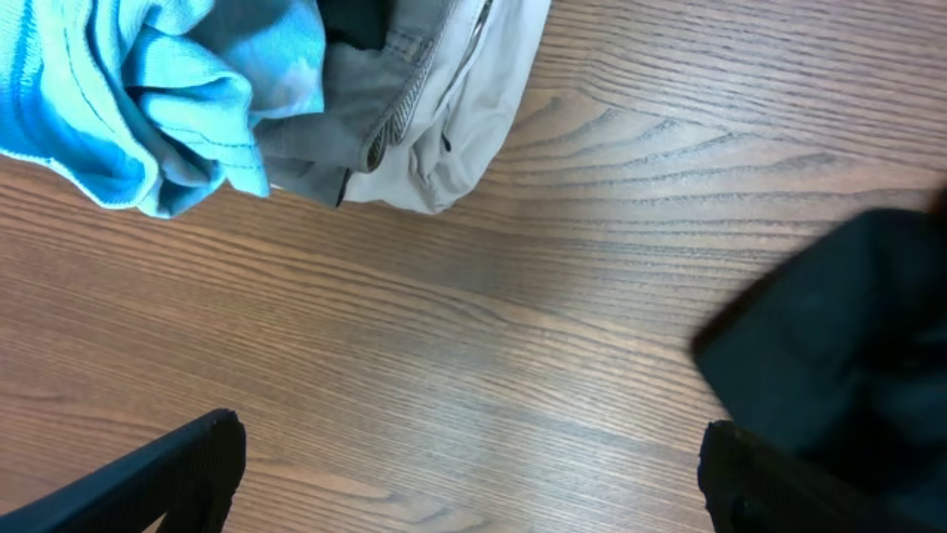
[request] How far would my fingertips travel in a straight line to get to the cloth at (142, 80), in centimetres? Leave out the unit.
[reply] 12.8
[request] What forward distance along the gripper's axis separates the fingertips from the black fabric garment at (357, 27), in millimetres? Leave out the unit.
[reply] 119
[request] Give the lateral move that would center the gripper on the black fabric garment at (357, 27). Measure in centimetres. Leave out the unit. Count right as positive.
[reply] -4.1
